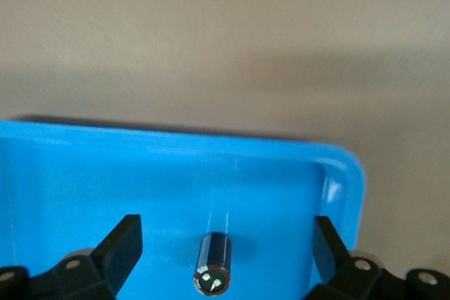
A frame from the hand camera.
<question>In the left-right direction, how far is the capacitor from the fingers, in cm?</question>
<answer>1.5 cm to the left</answer>
<question>What is the projected distance from the fingertips to the capacitor along the approach direction, in cm?</question>
<answer>approx. 6.5 cm</answer>
<question>Identify whether the end effector should move up or down in the wrist image to point at the capacitor.</question>
<answer>down</answer>
